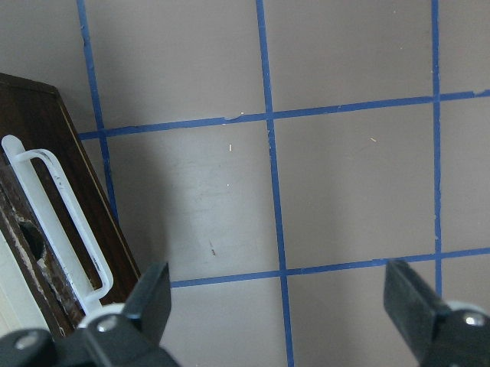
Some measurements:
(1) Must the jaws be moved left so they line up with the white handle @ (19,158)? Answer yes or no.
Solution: yes
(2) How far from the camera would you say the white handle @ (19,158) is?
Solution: Depth: 33.8 cm.
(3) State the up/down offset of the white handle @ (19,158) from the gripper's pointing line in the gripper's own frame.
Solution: Go 2.3 cm up.
